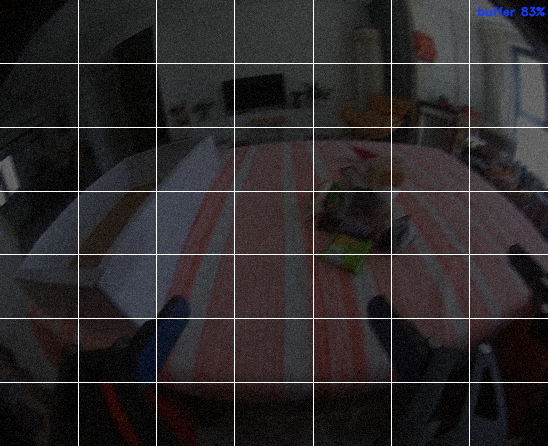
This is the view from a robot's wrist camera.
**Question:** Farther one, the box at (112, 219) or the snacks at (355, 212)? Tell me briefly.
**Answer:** The box.

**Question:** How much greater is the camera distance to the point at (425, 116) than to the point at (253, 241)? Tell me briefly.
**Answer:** By about 134.7 cm.

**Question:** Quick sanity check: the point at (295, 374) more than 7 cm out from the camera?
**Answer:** Yes.

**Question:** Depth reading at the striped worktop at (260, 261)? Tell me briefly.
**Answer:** It's roughly 27.5 cm from the lens.

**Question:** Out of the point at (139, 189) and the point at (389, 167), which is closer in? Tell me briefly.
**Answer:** Pretty sure it's the point at (389, 167).

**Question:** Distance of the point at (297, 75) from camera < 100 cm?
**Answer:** No.

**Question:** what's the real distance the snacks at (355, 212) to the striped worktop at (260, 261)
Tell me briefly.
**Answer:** My estimate is 17.0 cm.

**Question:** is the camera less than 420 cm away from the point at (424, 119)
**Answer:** Yes.

